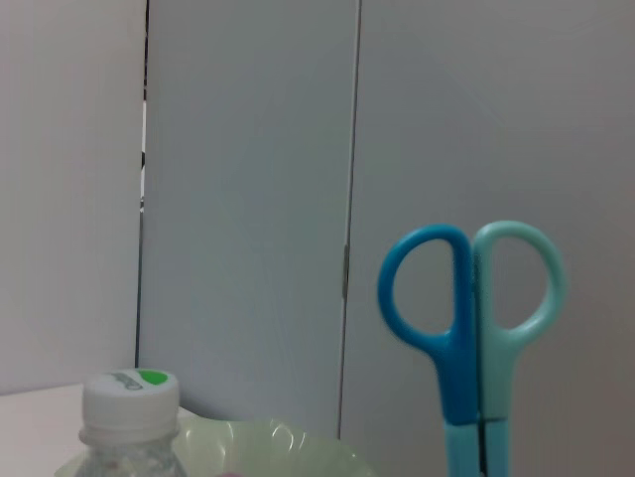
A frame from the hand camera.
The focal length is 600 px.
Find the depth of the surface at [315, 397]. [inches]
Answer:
It's about 21.9 in away.
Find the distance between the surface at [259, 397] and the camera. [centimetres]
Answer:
I'd estimate 61.9 cm.
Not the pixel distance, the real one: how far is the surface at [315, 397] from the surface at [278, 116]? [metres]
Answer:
Close to 0.272 m.
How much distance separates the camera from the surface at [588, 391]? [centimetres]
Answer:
Close to 37.1 cm.
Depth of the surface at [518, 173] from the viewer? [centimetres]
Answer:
Depth: 40.2 cm.
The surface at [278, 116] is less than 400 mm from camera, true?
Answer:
No.
